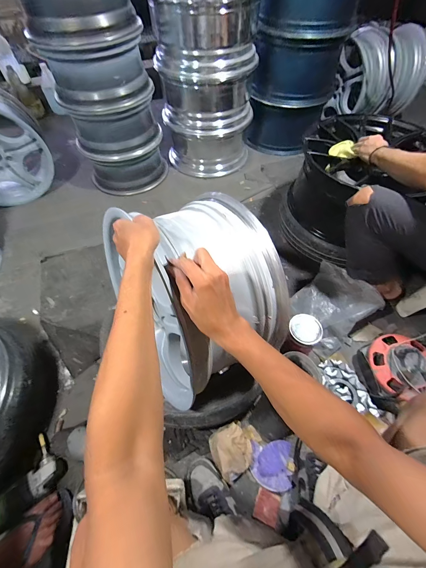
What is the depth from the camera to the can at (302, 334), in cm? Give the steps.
Edge pixels: (283, 353), (318, 320)
True span parallel to the image plane ≈ 15.9 cm
Apparent span = √((318 − 283)² + (353 − 320)²) = 48 px
Focal length ≈ 260 px
Depth = focal length × true span / apparent span = 260 × 15.9 / 48 = 86.1 cm
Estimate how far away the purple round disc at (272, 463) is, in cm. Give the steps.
Edge pixels: (277, 440), (277, 493)
True span parallel to the image plane ≈ 14.7 cm
Apparent span = 493 − 440 = 53 px
Depth = focal length × true span / apparent span = 260 × 14.7 / 53 = 72.1 cm
